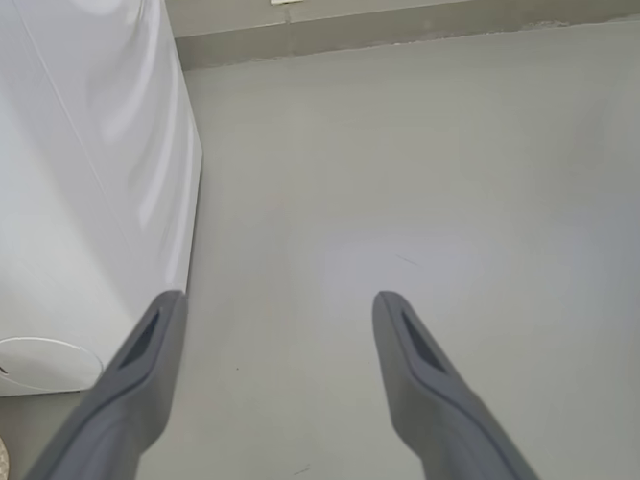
Operator: Along the viewing direction, how far away is the spot at (47, 218)?
Robot: 28.6 cm
Operator: Estimate the distance that separates the spot at (578, 155) and the spot at (447, 171).
Robot: 18.2 cm
Operator: Depth reading at the spot at (268, 123)?
Robot: 81.5 cm
Operator: Would you say the spot at (578, 155) or the spot at (413, 25) is farther from the camera?
Robot: the spot at (413, 25)
Operator: If I drew a straight line from the spot at (320, 148) to the spot at (47, 218), how long would it be?
Robot: 51.6 cm
Operator: How much distance separates the camera from the spot at (326, 5)?
Robot: 97.4 cm
